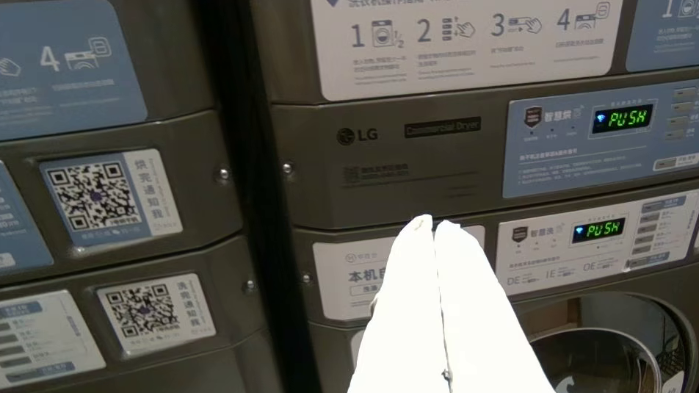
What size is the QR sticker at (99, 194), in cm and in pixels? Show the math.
Real size ≈ 6.3 cm
Edges: (59, 201), (131, 190)
Apparent size = √((131 − 59)² + (201 − 190)²) = 73 px
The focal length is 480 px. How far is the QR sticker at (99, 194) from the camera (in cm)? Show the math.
Depth = focal length × real size ÷ apparent size = 480 × 6.3 ÷ 73 = 41.4 cm
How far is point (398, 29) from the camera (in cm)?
41.6
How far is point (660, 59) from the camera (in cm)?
48.2
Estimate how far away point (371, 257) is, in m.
0.536
